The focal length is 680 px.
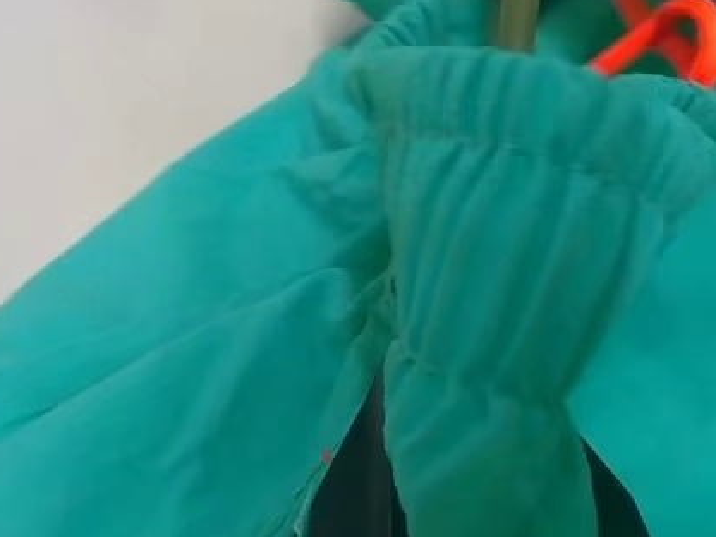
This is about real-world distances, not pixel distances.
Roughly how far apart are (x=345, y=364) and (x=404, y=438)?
0.155 feet

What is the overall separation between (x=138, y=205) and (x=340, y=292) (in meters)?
0.054

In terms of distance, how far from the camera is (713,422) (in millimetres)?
104

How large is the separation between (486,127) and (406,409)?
2.6cm

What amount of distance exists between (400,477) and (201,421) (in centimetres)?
5.6

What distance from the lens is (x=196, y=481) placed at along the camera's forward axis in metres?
0.105

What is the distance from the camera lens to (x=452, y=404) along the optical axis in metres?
0.060

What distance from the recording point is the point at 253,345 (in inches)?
4.37

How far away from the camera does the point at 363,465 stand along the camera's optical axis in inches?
2.47

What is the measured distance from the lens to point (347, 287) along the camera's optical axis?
11.4 centimetres

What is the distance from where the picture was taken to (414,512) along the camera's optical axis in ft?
0.193

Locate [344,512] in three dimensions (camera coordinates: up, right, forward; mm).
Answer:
(-22, -1, 60)

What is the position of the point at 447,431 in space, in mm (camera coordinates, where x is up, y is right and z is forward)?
(-15, 8, 59)

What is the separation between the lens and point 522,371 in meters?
0.059

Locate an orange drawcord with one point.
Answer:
(648, 28)
